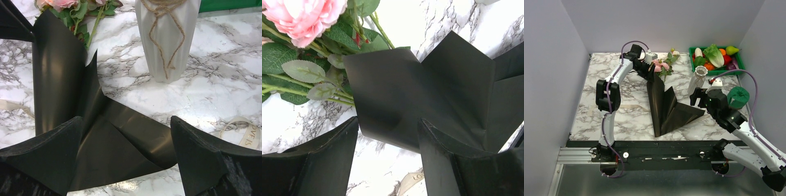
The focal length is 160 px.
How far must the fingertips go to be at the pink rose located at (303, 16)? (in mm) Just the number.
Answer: 108
